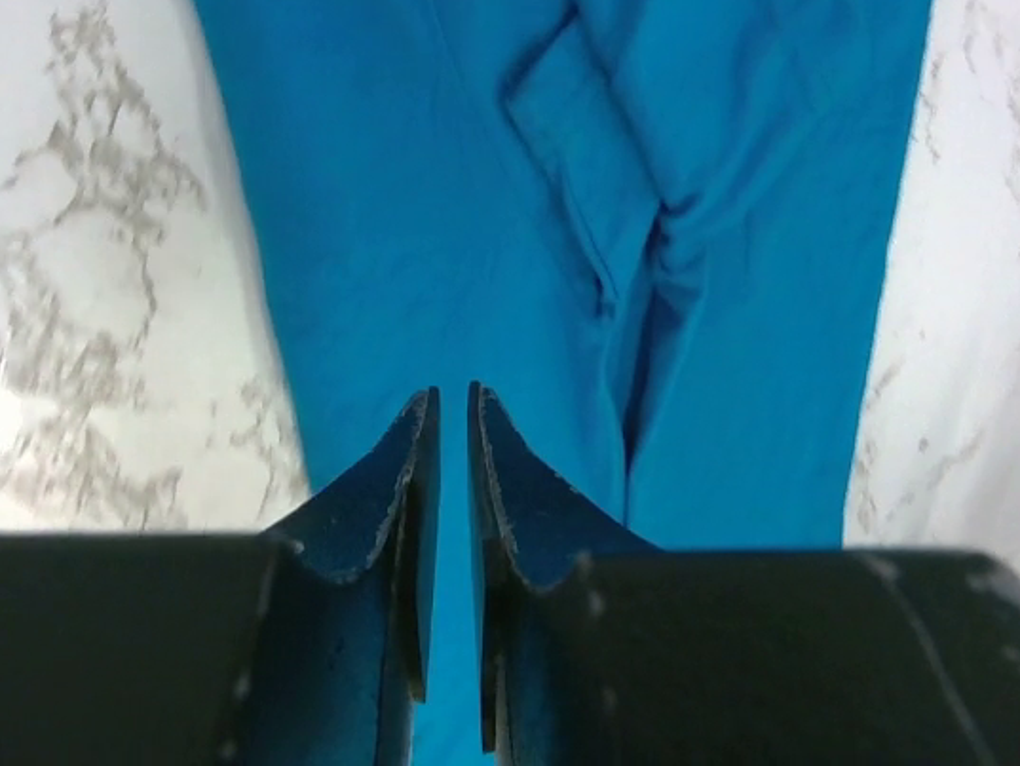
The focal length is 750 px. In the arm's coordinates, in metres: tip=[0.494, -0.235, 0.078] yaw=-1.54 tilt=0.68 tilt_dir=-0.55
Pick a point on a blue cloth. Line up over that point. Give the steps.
Blue cloth: at (572, 111)
Where the gripper would land: (364, 317)
Offset right in the image ≈ 0.061 m
Offset up in the image ≈ 0.052 m
Image right, in the arm's axes = (cos(yaw), sin(yaw)) = (cos(-1.54), sin(-1.54)) = (0.031, -1.000)
Image up, in the arm's axes = (-sin(yaw), cos(yaw)) = (1.000, 0.031)
Move = offset right × image right + offset up × image up = 0.061 × (0.031, -1.000) + 0.052 × (1.000, 0.031) = (0.054, -0.059) m
Goal = tip + move = (0.494, -0.235) + (0.054, -0.059) = (0.548, -0.294) m
Distance to move = √(0.054² + (-0.059)²) = 0.080 m
Lined up before moving (within 0.02 m)? 0.080 ≥ 0.02, so no
